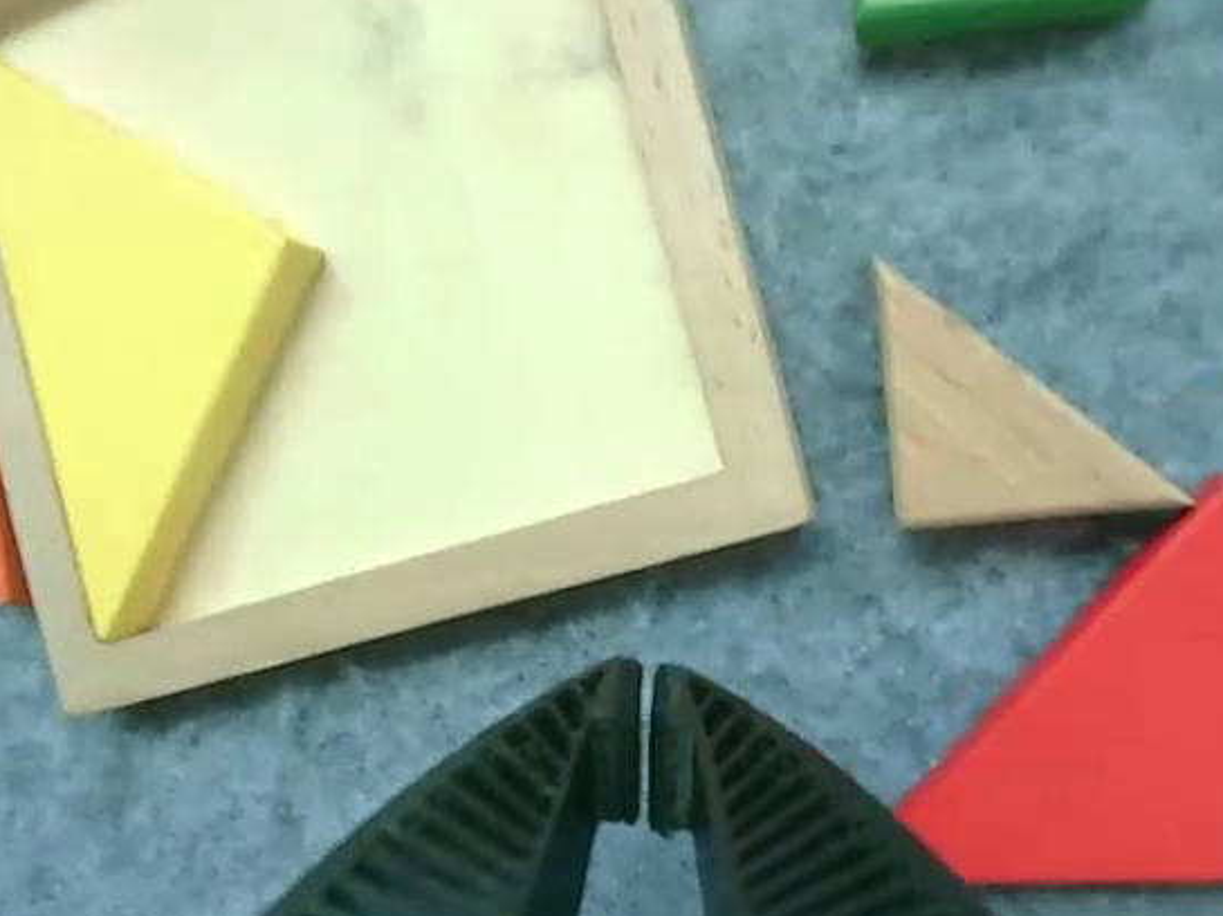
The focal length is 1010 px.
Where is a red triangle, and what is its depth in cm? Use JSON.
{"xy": [1199, 735], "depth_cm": 12.0}
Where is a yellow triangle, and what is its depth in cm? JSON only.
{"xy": [155, 295], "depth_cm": 14.9}
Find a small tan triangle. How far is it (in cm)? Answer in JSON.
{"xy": [988, 447], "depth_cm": 12.3}
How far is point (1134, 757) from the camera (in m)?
0.121
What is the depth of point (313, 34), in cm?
15.0
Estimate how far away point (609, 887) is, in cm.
14.7
